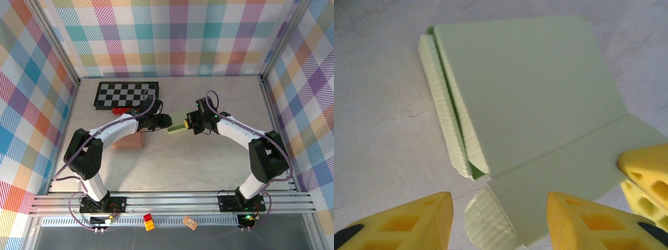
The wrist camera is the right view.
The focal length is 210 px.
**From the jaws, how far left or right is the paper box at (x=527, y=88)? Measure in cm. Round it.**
right by 2

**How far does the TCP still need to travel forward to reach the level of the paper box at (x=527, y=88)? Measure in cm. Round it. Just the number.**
7

